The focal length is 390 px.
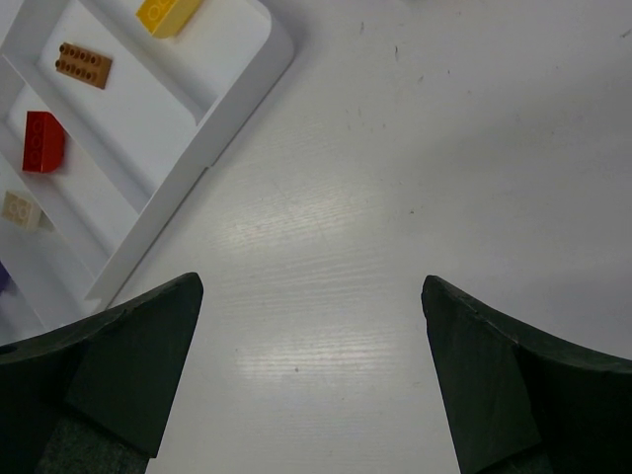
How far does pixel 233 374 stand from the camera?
34.8 centimetres

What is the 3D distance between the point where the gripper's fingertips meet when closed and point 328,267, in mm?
166

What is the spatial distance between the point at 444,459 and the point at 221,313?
0.216 meters

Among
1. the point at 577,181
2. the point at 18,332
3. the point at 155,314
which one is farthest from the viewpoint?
the point at 18,332

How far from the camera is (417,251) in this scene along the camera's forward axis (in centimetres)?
29.1

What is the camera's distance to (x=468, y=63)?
0.905 ft

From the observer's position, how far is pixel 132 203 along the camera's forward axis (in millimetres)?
365

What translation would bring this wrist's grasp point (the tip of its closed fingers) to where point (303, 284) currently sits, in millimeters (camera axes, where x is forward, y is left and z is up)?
(174, 12, -23)

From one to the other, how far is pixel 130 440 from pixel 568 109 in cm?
29.6

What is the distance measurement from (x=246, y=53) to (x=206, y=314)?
0.771 ft

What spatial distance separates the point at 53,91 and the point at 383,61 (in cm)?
35.9

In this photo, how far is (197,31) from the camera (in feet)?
1.152

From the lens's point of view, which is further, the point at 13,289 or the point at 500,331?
the point at 13,289

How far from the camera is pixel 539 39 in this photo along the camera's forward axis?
260 millimetres

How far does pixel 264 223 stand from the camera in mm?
335

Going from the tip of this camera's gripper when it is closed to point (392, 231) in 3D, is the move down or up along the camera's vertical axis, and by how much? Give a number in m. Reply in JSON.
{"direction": "up", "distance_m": 0.021}

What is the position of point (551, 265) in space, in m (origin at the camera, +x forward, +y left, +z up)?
(0.259, -0.153, -0.020)

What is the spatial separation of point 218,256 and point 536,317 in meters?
0.259

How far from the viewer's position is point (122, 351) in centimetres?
9.4

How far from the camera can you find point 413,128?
0.290 metres

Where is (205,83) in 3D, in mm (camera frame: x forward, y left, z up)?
(349, 107, 137)

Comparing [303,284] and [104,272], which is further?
[104,272]

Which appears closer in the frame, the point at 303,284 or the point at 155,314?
the point at 155,314

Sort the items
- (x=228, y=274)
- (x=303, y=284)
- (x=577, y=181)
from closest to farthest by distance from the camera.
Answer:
(x=577, y=181) < (x=303, y=284) < (x=228, y=274)

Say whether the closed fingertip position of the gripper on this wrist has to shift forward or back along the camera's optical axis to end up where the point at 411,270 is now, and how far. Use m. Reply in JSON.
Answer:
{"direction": "forward", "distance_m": 0.143}

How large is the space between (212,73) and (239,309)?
0.697 ft

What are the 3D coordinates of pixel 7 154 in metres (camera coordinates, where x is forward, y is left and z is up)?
(0.418, 0.345, 0.088)
